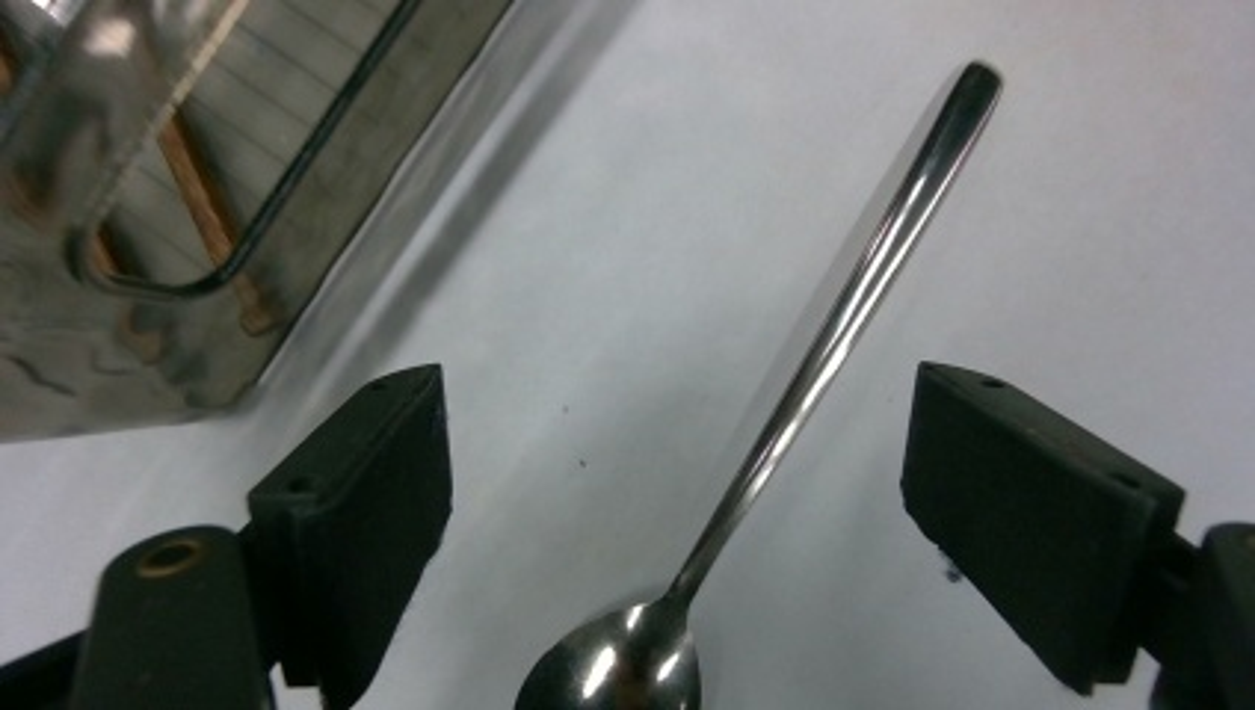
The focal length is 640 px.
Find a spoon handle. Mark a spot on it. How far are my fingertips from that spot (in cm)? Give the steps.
Where the fingertips would meet: pixel (682, 398), depth ~ 11.4 cm
Spoon handle: pixel (975, 96), depth ~ 13.7 cm
Forward = object depth - fingertip depth = 13.7 - 11.4 = 2.3 cm
Right of the fingertips ~ 6.5 cm
Down from the fingertips ~ -6.3 cm
Straight-line distance = sqrt(forward**2 + right**2 + down**2) = sqrt(2.3**2 + 6.5**2 + (-6.3)**2) = 9.3 cm
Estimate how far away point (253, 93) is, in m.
0.149
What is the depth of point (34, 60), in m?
0.073
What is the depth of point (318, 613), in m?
0.065
